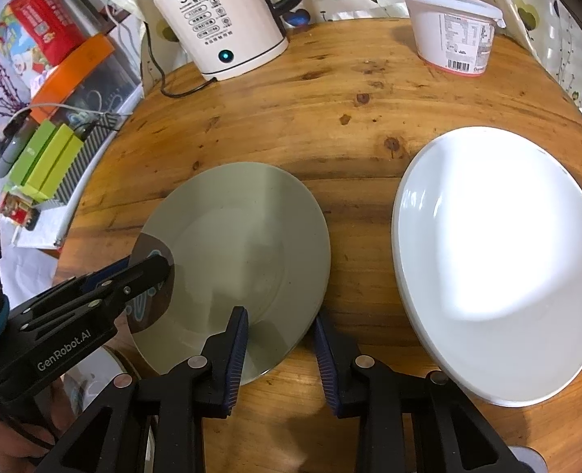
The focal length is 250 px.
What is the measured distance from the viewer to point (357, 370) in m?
0.071

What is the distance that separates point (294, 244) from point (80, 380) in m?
0.240

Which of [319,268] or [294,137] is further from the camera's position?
[294,137]

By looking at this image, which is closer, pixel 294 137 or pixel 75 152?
pixel 294 137

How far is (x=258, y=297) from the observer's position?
13.3cm

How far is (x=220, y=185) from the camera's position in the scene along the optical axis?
17.1cm

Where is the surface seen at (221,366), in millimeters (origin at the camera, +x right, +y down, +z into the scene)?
(-23, 45, 75)

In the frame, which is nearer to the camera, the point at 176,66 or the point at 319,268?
the point at 319,268

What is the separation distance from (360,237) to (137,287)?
0.138 meters

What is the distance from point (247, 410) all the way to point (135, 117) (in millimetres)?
483

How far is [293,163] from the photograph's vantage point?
0.183 metres

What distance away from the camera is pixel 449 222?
0.276 ft

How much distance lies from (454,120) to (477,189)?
12.1 cm

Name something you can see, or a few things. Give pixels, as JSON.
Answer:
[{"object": "large white plate", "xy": [502, 258]}]

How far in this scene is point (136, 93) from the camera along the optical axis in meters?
0.470

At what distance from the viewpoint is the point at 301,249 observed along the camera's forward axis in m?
0.131

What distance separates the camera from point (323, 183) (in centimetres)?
16.7

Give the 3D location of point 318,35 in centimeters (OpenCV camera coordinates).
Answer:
(4.8, -31.1, 29.4)
